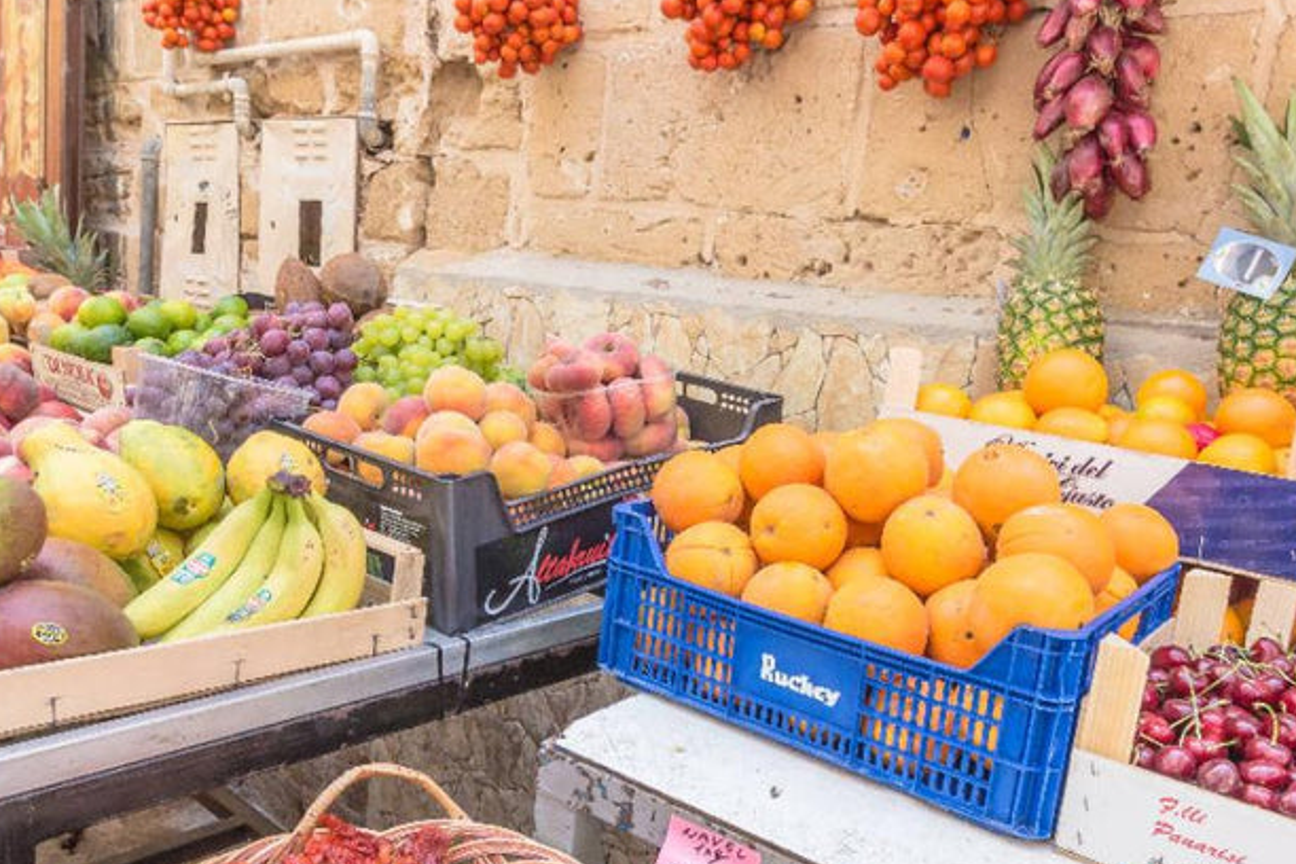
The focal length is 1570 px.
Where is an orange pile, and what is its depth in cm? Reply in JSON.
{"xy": [901, 536], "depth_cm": 122.1}
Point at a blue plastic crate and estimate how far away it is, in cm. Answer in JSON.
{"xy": [867, 687], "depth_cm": 118.9}
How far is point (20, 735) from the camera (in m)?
1.166
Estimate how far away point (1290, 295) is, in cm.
149.4
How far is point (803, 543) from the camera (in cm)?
126.1
